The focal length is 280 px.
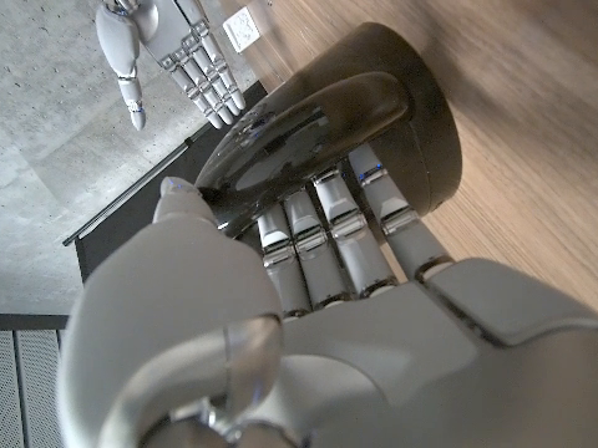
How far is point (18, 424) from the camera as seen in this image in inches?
44.28

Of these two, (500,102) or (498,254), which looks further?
(498,254)

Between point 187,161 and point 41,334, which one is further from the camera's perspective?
point 41,334

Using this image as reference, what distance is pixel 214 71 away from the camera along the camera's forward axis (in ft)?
1.263

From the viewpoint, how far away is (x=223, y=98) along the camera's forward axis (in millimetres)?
413

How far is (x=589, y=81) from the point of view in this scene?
106 millimetres

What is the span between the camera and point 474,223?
0.750ft

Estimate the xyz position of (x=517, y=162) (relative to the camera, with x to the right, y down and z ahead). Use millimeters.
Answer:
(122, -31, 156)

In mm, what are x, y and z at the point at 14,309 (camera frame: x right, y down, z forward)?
(-1350, 373, 1292)

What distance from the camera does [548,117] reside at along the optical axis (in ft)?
0.419

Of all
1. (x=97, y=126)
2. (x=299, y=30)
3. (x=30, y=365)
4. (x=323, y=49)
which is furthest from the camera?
(x=30, y=365)

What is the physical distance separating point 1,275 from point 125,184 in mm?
620

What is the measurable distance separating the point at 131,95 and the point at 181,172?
67.8 cm

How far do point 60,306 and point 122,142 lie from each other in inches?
41.72

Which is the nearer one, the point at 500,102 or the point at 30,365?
the point at 500,102

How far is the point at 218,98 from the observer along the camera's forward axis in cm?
41.2

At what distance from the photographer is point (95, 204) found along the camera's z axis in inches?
43.52

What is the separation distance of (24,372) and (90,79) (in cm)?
129.4

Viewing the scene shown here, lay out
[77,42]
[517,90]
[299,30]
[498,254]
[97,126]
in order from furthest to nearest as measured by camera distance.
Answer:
[97,126] → [77,42] → [299,30] → [498,254] → [517,90]

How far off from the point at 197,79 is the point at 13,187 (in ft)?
3.047

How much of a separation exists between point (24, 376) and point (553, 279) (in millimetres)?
1872

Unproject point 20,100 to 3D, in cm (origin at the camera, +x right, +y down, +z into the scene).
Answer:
(-73.8, -30.1, 73.5)

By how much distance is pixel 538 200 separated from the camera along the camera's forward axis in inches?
6.19
